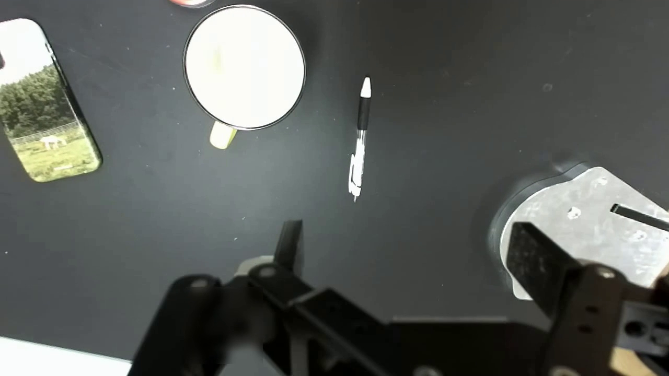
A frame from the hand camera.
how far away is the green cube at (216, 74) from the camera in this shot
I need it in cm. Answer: I'd need a view that shows the green cube, and this one doesn't.
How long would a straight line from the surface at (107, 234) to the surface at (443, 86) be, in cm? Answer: Close to 41 cm.
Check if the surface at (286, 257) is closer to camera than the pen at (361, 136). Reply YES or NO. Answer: YES
